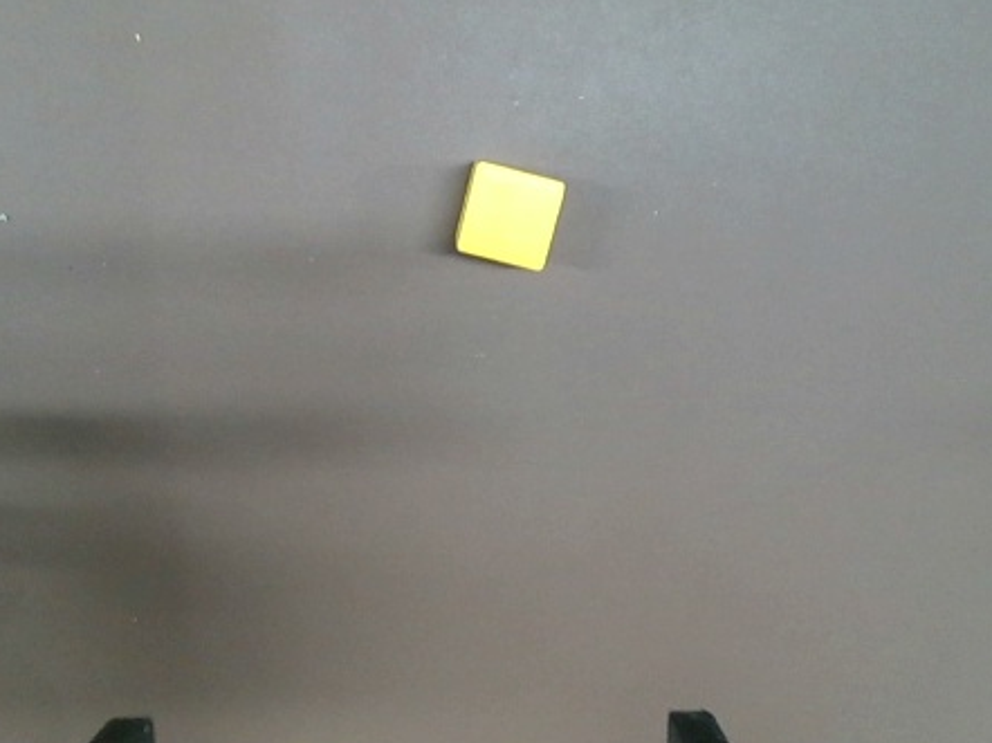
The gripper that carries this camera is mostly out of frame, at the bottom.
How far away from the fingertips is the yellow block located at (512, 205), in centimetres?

35.8 cm

